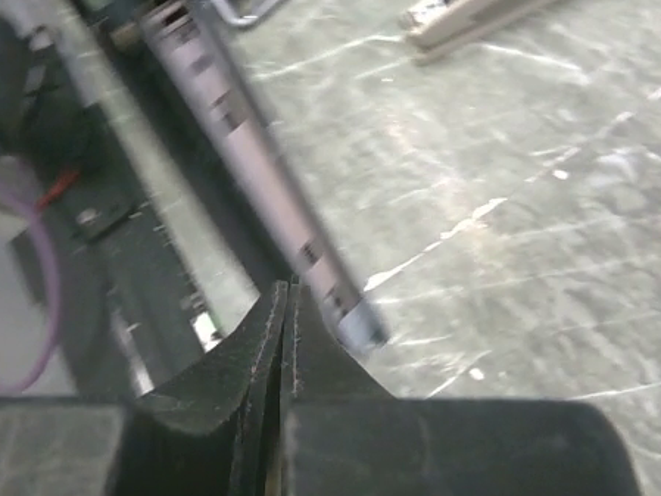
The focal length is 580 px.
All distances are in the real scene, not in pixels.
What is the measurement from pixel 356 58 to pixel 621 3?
190mm

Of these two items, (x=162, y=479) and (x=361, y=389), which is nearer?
(x=162, y=479)

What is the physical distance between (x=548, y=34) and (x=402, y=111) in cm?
11.6

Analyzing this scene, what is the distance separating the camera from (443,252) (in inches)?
15.50

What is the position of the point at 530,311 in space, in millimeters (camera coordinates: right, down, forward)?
(126, 40, 372)

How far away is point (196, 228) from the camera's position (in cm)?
44.4

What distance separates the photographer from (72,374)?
1.430 feet

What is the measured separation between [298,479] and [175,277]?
1.385 ft

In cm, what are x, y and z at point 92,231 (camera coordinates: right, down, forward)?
(-19.2, -1.3, 45.8)

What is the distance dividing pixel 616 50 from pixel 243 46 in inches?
11.06

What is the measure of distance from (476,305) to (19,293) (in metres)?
0.36

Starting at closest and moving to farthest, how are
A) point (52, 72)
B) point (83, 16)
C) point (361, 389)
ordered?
point (361, 389) < point (83, 16) < point (52, 72)

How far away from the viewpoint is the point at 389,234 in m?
0.41

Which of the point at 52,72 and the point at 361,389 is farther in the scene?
the point at 52,72

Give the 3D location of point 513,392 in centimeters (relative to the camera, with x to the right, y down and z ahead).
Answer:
(11.2, 8.9, 36.4)

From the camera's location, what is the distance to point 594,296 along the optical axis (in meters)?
0.36

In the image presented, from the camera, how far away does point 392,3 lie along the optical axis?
44.8cm

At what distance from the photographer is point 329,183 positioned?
0.43 m

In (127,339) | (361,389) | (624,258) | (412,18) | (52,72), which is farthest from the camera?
(52,72)

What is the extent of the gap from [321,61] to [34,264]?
0.941ft

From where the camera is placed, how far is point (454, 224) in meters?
0.40

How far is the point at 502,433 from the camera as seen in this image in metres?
0.03
